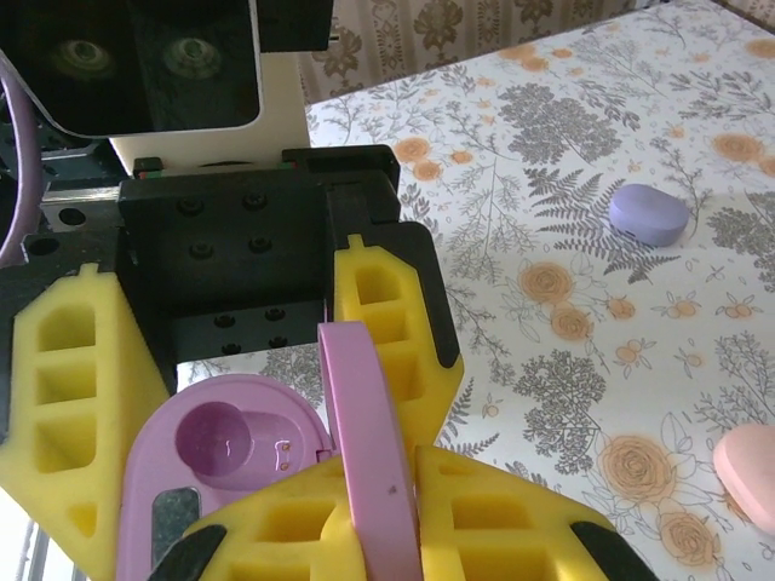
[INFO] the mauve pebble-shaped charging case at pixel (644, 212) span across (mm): 57
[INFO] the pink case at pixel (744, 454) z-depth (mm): 256
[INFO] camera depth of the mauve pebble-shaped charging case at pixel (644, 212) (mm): 369
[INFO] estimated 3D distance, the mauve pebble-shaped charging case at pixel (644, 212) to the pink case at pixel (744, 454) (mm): 189
